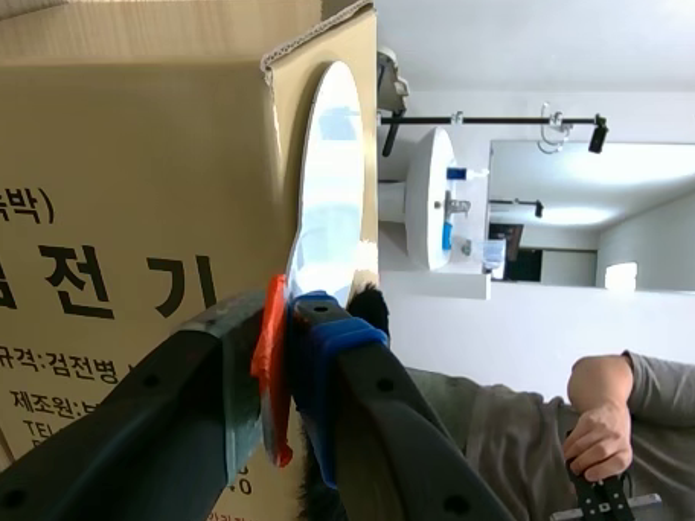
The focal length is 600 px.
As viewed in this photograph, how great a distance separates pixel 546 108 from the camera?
2237 millimetres

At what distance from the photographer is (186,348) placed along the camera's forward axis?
9.3 centimetres

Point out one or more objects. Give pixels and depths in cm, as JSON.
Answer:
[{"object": "disc", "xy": [333, 175], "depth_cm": 13.8}]

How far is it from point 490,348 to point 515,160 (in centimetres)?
73.8

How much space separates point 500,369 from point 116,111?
7.395 ft

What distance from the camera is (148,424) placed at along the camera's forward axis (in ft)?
0.248

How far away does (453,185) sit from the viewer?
92.06 inches

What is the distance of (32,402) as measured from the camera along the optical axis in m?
0.167

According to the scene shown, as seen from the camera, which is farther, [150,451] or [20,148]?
[20,148]

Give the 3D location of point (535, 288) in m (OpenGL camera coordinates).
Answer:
(0.701, -0.106, -2.228)

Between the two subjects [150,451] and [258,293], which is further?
[258,293]

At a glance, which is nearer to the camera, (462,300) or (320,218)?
(320,218)

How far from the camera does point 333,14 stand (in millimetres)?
154

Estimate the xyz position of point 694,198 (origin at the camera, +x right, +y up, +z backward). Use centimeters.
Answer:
(126.6, 22.5, -218.9)

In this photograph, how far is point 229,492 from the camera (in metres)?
0.160

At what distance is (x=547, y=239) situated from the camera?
239.2cm

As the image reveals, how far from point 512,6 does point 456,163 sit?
0.722 m

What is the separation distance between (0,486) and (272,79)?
7.8 centimetres
